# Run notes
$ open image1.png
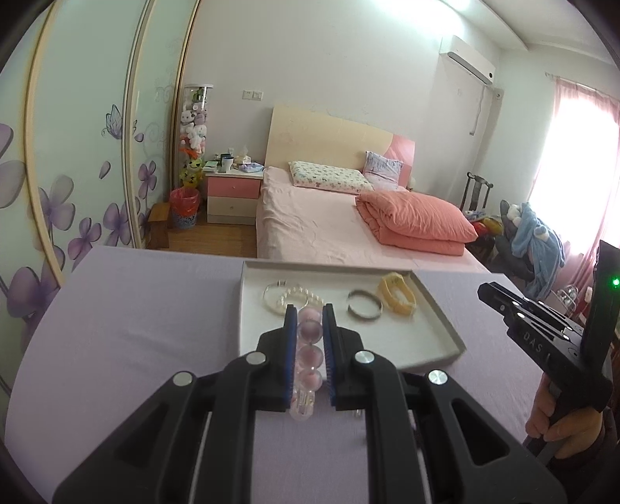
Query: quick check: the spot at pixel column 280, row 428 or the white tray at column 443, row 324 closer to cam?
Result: spot at pixel column 280, row 428
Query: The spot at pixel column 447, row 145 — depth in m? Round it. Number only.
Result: 2.3
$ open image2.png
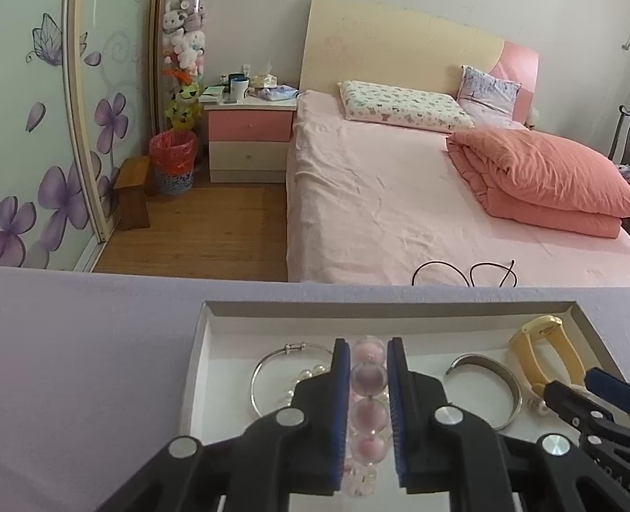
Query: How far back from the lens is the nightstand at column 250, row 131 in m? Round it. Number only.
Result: 1.7
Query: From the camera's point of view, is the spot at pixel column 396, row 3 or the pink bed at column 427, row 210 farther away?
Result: spot at pixel column 396, row 3
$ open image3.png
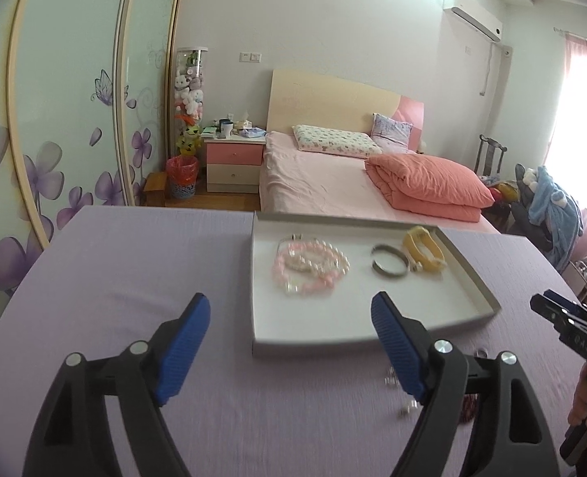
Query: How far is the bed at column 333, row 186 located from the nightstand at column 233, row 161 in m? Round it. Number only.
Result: 0.9
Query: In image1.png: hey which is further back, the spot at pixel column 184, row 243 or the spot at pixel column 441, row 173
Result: spot at pixel column 441, row 173
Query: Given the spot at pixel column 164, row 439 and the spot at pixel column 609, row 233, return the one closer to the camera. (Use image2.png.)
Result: spot at pixel column 164, row 439
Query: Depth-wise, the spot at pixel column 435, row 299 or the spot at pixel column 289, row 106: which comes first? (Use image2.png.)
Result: spot at pixel column 435, row 299
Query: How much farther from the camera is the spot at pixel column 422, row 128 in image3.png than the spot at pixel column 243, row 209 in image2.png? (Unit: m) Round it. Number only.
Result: 0.5
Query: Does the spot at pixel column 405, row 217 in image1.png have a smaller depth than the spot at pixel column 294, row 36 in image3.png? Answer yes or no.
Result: yes
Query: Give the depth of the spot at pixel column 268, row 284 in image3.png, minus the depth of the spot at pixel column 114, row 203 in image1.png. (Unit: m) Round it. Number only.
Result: -0.7
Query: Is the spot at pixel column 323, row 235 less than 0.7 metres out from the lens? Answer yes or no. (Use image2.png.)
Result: no
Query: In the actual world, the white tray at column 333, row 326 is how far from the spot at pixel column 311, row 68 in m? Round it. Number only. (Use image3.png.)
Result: 2.2
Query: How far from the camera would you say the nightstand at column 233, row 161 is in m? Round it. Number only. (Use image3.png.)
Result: 1.8
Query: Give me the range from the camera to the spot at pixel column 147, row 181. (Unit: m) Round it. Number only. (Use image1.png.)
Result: 1.4
